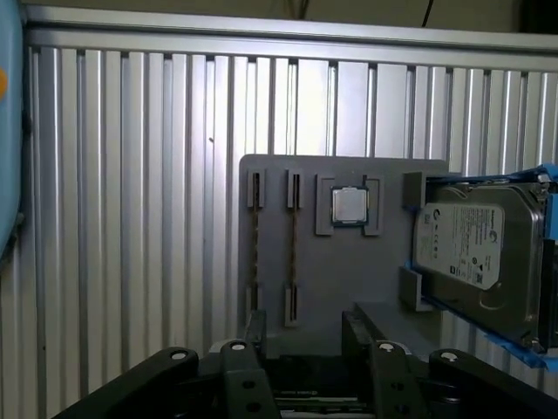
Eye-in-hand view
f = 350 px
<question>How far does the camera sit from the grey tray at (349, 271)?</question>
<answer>33.8 cm</answer>
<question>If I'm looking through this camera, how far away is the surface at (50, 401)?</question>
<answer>33.7 cm</answer>
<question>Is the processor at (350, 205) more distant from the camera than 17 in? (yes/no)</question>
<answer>No</answer>
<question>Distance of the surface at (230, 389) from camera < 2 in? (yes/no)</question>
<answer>No</answer>
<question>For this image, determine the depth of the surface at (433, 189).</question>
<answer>30.1 cm</answer>
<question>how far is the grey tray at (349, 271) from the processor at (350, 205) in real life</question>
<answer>6.6 cm</answer>
